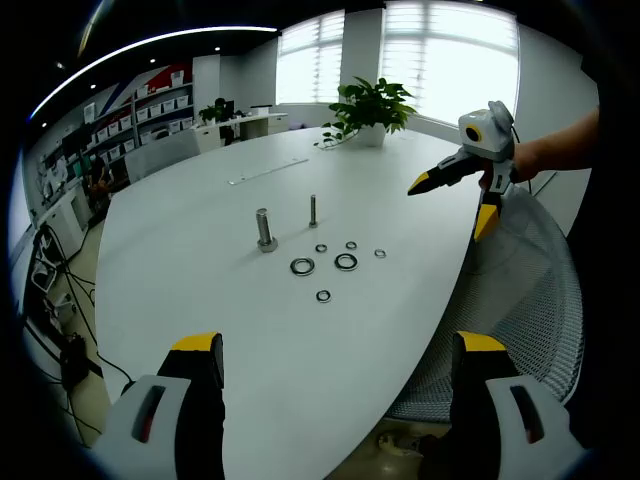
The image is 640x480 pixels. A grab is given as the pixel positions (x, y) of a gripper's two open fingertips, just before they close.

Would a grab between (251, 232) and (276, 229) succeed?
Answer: Yes

